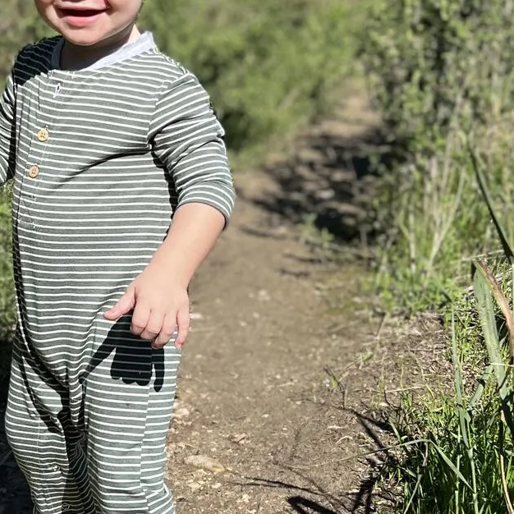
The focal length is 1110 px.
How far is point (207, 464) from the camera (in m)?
2.893
